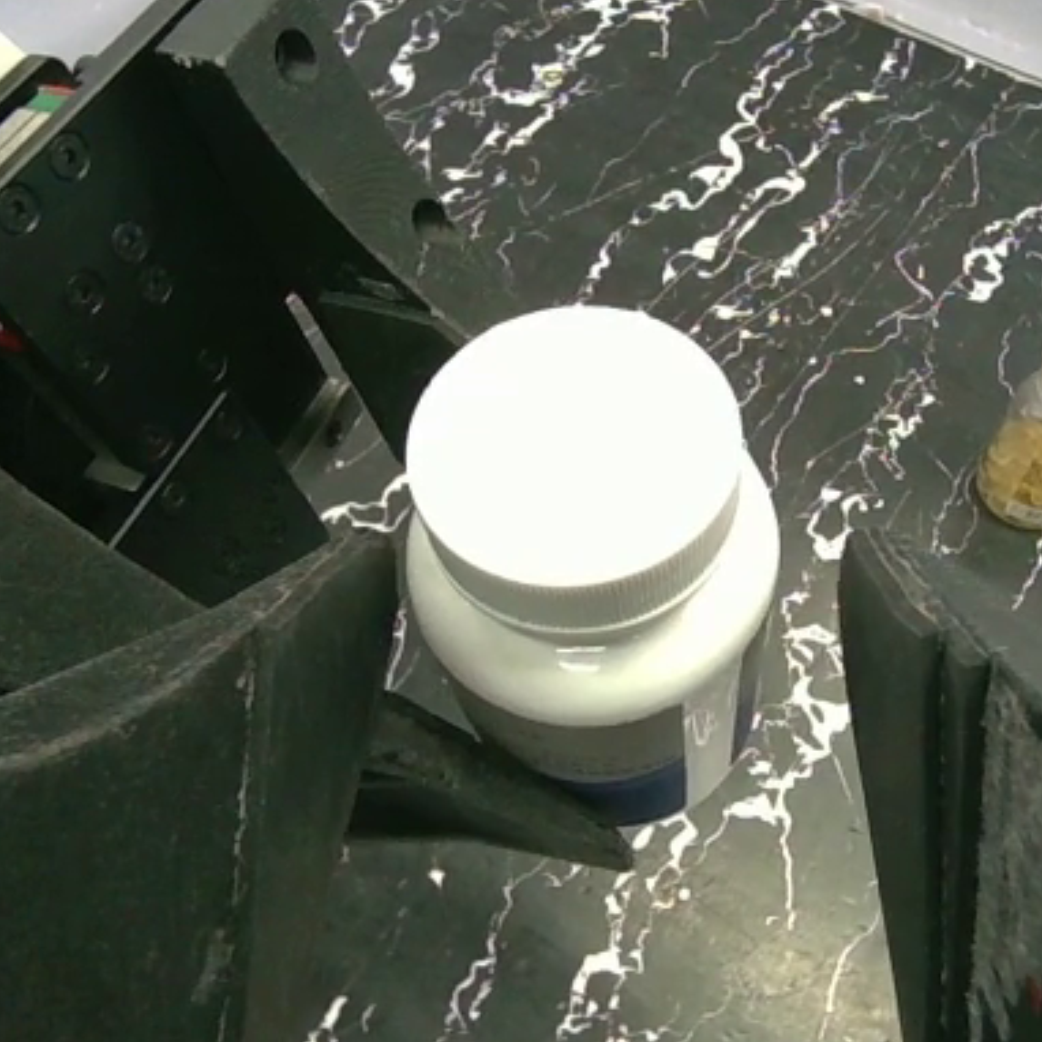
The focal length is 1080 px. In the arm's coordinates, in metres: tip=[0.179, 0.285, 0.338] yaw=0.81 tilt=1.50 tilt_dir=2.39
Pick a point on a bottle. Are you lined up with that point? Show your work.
Bottle: pixel (596, 533)
Going straight down, the gripper lands at: (614, 548)
Offset right in the picture: about 0.000 m
Offset up in the picture: about -0.014 m
Picture right, in the arm's axes = (cos(yaw), sin(yaw)) = (cos(0.81), sin(0.81)) = (0.689, 0.724)
Picture up, in the arm's axes = (-sin(yaw), cos(yaw)) = (-0.724, 0.689)
Move = offset right * picture right + offset up * picture up = 0.000 * (0.689, 0.724) + (-0.014) * (-0.724, 0.689) = (0.010, -0.010) m
New position = tip + move = (0.179, 0.285) + (0.010, -0.010) = (0.189, 0.275) m
Length of the move = sqrt(0.010^2 + (-0.010)^2) = 0.014 m
Lined up (within 0.02 m)? 0.014 < 0.02, so yes
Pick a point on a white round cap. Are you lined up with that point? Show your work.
White round cap: pixel (576, 437)
Going straight down, the gripper lands at: (614, 548)
Offset right in the picture: about -0.004 m
Offset up in the picture: about -0.002 m
Picture right, in the arm's axes = (cos(yaw), sin(yaw)) = (cos(0.81), sin(0.81)) = (0.689, 0.724)
Picture up, in the arm's axes = (-sin(yaw), cos(yaw)) = (-0.724, 0.689)
Move = offset right * picture right + offset up * picture up = -0.004 * (0.689, 0.724) + (-0.002) * (-0.724, 0.689) = (-0.001, -0.004) m
New position = tip + move = (0.179, 0.285) + (-0.001, -0.004) = (0.178, 0.281) m
Length of the move = sqrt((-0.001)^2 + (-0.004)^2) = 0.004 m
Lined up (within 0.02 m)? 0.004 < 0.02, so yes
